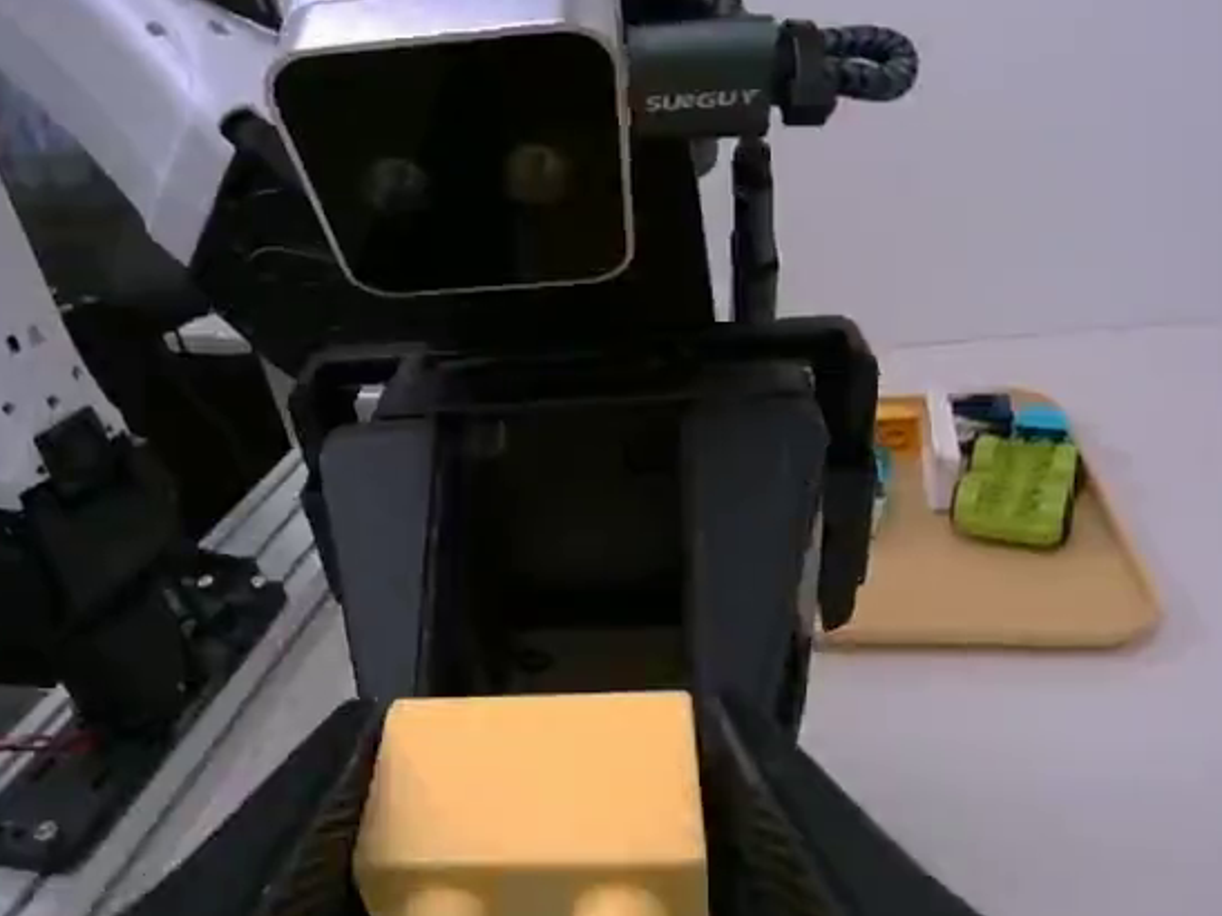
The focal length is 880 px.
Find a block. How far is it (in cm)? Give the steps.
Location: (535, 800)
Opposite edges: (363, 819), (702, 819)
Apparent span = 702 - 363 = 339 px
True span: about 3.0 cm
Depth = focal length * true span / apparent span = 880 * 3.0 / 339 = 7.8 cm
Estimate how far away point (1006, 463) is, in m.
0.534
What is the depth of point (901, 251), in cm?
73.2
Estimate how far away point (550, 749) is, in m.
0.081
